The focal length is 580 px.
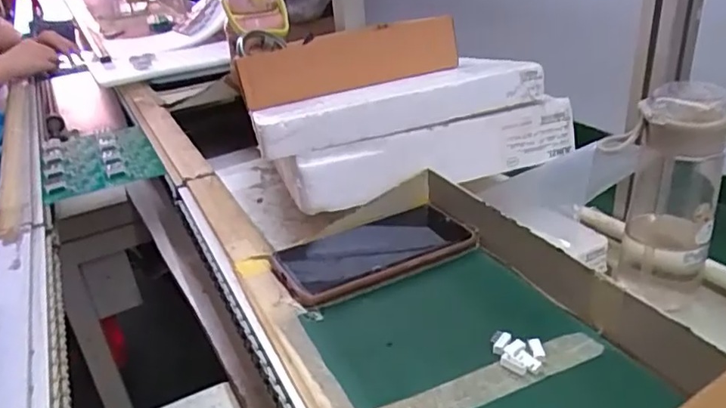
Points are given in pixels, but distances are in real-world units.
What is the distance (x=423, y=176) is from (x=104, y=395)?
0.74 metres

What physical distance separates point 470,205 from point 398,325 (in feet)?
0.44

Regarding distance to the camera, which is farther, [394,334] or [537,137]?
[537,137]

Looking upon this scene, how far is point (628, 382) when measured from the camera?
35.7 centimetres

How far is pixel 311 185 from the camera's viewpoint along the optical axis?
0.54 m

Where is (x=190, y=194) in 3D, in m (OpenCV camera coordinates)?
(-0.197, -0.011, 0.655)

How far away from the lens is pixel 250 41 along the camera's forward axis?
3.286ft

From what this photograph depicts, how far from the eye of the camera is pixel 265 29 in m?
1.04

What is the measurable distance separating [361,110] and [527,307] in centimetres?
23.3

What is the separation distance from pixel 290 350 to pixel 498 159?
29.8 centimetres

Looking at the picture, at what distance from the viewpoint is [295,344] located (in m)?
0.40

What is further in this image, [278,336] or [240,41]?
[240,41]

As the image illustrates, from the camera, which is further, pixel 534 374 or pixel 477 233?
pixel 477 233

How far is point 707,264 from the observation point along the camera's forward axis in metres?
0.59

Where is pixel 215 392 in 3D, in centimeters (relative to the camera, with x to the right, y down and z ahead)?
(-13.5, 17.2, 53.1)

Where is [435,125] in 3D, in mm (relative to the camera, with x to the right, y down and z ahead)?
(70, -77, 561)

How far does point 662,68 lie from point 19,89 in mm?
1256

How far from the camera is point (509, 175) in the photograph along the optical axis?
1.950 ft

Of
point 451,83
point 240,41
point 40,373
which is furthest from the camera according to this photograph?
point 240,41

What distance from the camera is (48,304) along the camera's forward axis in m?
0.49

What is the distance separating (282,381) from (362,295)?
98mm

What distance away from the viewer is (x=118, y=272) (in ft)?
3.39

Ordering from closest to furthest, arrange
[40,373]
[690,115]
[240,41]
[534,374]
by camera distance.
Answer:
[534,374] < [40,373] < [690,115] < [240,41]
